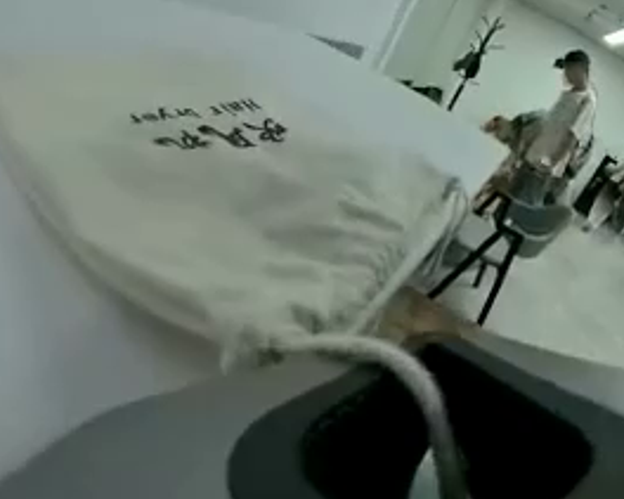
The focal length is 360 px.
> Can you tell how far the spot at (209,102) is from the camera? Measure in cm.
~26.3 centimetres
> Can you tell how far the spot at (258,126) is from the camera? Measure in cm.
~26.5 centimetres
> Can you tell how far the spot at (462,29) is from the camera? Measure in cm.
~370.7 centimetres
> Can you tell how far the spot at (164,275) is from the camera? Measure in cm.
~14.0 centimetres
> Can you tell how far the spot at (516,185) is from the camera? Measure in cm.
~219.0 centimetres
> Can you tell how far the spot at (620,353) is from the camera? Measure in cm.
~198.8 centimetres
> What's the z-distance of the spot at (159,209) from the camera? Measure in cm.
~16.7 centimetres
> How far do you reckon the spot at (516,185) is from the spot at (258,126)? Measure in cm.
~243.2 centimetres
